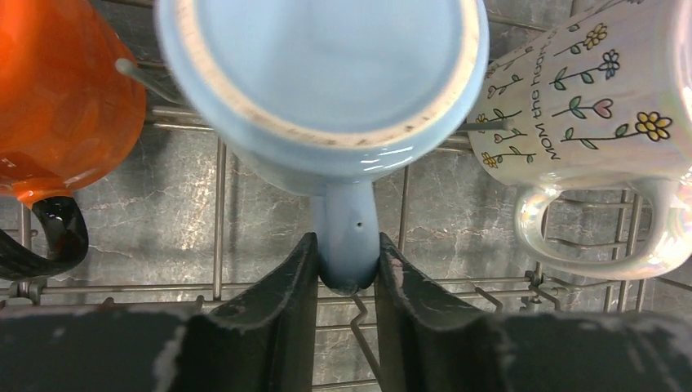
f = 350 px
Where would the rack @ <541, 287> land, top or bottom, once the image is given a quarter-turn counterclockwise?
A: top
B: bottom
A
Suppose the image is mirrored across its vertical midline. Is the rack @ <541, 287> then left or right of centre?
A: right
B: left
B
